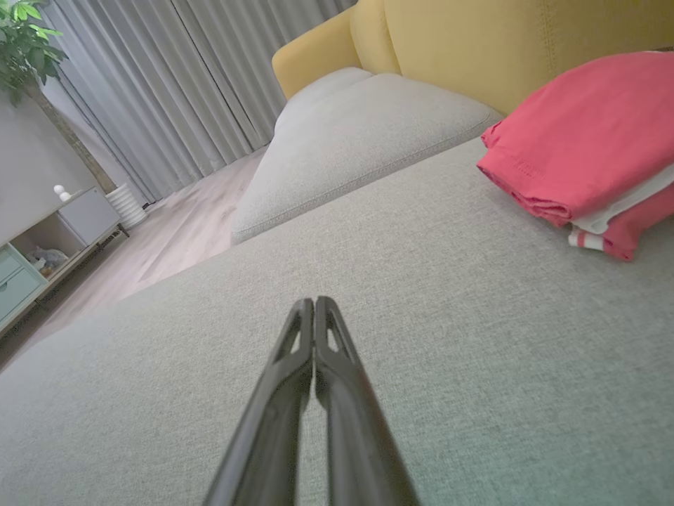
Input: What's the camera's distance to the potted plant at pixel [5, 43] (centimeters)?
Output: Close to 235.7 centimeters.
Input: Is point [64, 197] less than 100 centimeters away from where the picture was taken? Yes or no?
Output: no
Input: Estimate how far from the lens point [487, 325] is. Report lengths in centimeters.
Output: It's about 18.9 centimeters away.
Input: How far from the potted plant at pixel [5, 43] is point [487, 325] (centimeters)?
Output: ~367.2 centimeters
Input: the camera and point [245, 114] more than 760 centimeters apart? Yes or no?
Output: no
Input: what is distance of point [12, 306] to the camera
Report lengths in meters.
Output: It's 1.744 meters away.
